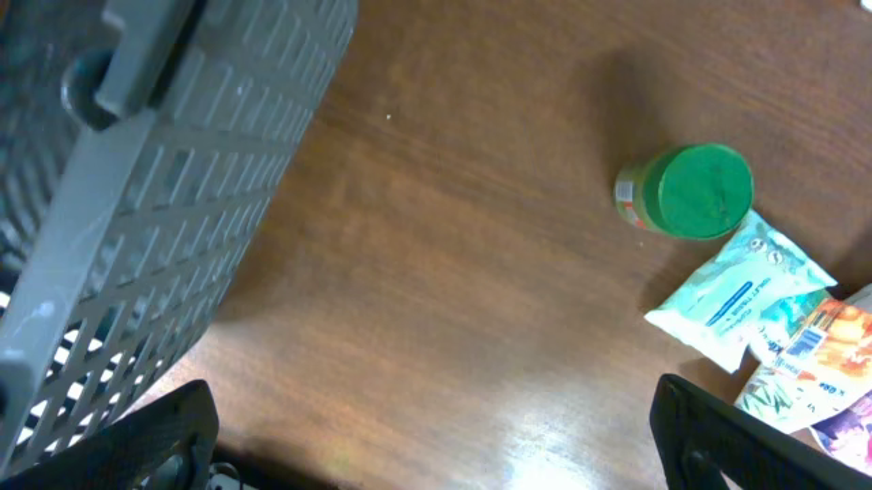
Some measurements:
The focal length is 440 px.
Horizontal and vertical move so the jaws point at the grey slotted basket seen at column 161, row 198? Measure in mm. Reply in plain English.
109 mm to the left and 13 mm up should do it.
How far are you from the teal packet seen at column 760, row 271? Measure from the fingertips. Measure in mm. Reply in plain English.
Around 356 mm, I'd say.
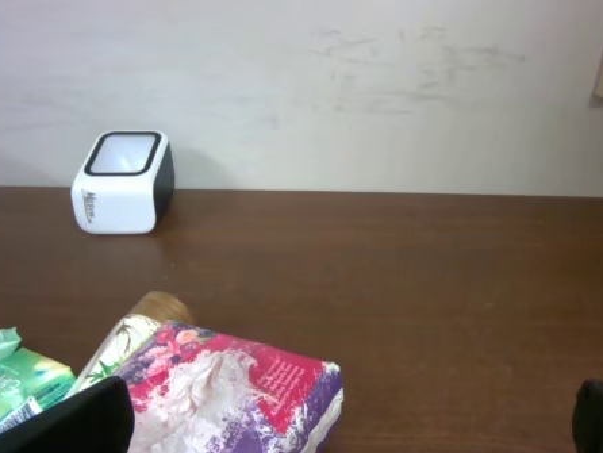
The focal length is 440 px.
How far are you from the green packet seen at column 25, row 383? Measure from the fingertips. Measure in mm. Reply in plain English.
Around 275 mm, I'd say.
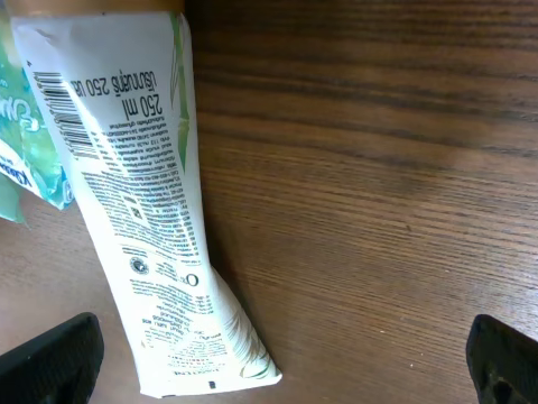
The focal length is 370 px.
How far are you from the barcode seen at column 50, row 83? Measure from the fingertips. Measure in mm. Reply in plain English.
Around 89 mm, I'd say.
